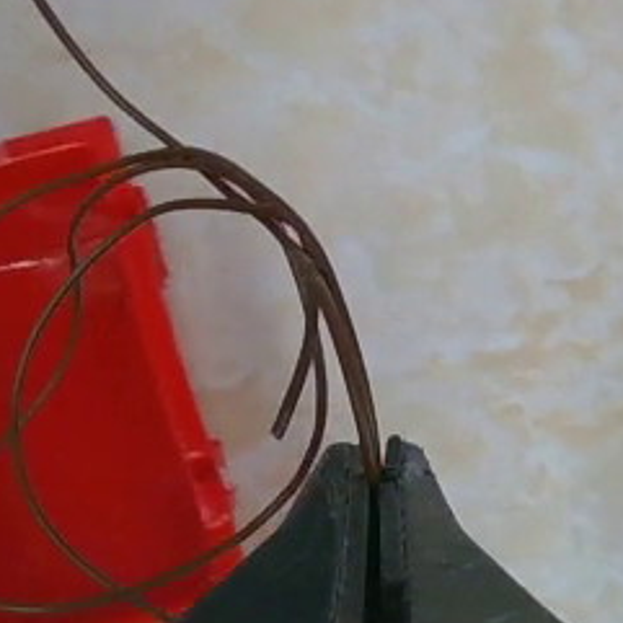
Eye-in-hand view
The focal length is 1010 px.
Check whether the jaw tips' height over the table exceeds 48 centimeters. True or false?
False.
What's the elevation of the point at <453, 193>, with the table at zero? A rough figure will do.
About 0 centimeters.
